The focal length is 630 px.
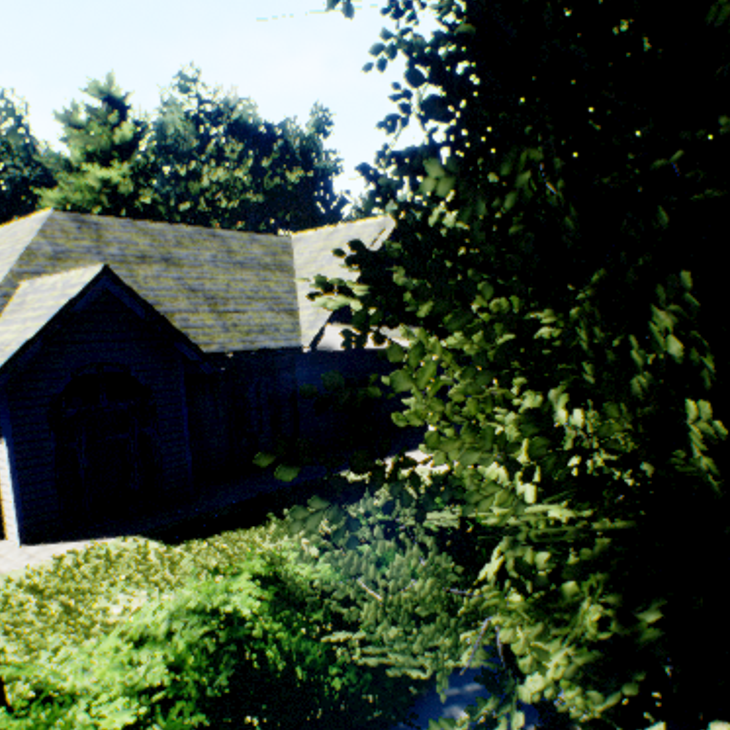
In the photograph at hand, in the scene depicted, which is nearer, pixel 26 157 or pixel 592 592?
pixel 592 592

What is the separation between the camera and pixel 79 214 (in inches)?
752

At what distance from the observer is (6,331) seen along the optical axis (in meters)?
12.4

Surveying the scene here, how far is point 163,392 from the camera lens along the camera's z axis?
14226 millimetres

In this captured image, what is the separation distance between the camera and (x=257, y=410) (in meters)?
18.1

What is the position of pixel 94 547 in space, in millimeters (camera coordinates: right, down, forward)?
(-5114, 3450, 11253)

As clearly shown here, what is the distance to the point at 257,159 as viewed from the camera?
81607 mm

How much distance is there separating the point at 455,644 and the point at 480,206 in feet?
6.05

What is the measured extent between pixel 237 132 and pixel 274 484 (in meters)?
73.0

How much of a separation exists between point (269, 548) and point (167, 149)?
235 ft

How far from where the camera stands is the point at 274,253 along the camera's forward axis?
2412 centimetres

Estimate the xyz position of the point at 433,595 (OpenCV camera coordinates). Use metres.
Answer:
(0.30, 1.03, 2.71)

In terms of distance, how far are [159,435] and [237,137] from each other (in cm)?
6987

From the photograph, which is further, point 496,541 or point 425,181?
point 496,541

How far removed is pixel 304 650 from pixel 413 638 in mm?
2001

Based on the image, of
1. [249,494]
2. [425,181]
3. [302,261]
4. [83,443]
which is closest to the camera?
[425,181]

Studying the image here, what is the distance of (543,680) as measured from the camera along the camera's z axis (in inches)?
89.9

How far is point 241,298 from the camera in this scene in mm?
19806

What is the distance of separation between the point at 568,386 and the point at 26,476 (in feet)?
38.8

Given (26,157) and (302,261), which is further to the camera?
(26,157)

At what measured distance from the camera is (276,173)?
3059 inches

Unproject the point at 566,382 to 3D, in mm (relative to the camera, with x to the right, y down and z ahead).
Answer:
(878, 90, 2816)

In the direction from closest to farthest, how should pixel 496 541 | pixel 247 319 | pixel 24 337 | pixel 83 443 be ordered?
1. pixel 496 541
2. pixel 24 337
3. pixel 83 443
4. pixel 247 319
